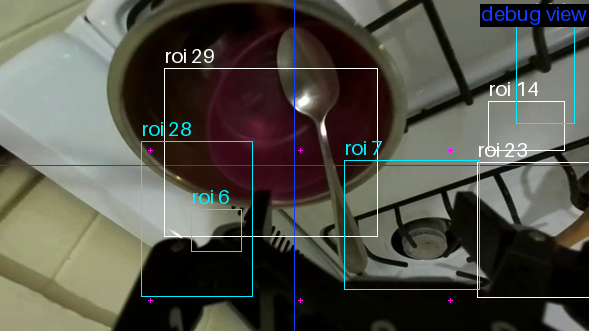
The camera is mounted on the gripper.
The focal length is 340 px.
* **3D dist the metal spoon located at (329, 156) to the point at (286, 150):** 4 cm.
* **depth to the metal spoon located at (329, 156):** 25 cm.
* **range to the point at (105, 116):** 30 cm.
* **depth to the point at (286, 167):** 27 cm.
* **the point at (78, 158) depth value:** 28 cm.
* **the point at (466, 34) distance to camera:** 28 cm.
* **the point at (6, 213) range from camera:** 28 cm.
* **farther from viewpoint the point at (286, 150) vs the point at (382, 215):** The point at (382, 215).
